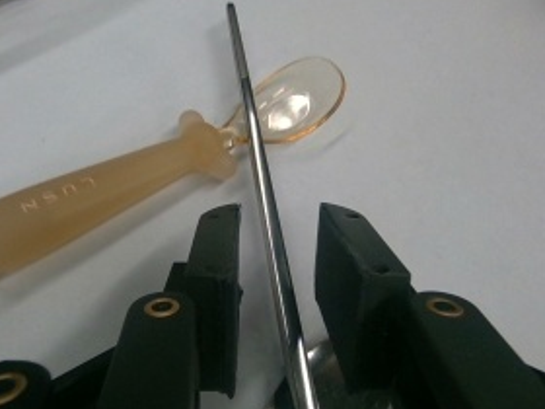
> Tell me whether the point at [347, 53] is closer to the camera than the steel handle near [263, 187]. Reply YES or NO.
NO
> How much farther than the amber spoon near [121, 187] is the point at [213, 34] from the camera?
5.4 cm
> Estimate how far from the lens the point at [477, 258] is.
15.0 cm
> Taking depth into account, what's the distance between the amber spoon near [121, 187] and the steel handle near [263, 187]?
4.5 cm
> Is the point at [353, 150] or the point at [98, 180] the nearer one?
the point at [98, 180]
